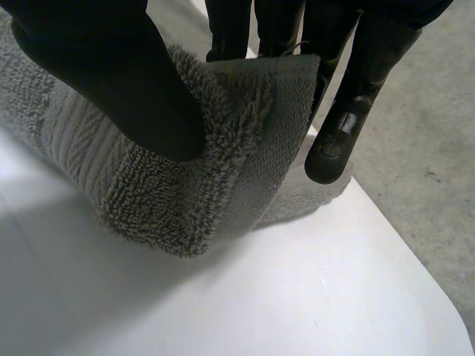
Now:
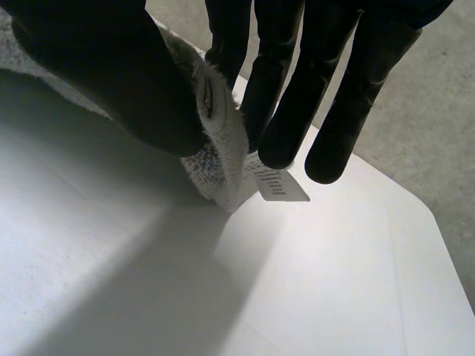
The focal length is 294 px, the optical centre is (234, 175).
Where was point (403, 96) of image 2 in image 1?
[472, 176]
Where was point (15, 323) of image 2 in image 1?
out of view
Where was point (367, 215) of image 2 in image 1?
[400, 315]
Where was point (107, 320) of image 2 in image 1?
out of view
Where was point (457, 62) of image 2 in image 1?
out of view
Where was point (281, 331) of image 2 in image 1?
out of view
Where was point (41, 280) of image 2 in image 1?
out of view
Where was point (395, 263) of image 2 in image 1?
out of view
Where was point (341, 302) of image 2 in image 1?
out of view
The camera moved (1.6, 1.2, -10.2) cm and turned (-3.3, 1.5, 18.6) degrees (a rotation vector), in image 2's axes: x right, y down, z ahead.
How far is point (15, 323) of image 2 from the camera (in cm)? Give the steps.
Same point in image 1: out of view, so can't triangulate
Estimated depth ≈ 14.4 cm
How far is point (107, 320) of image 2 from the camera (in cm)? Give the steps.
Same point in image 1: out of view, so can't triangulate
Estimated depth ≈ 16.5 cm
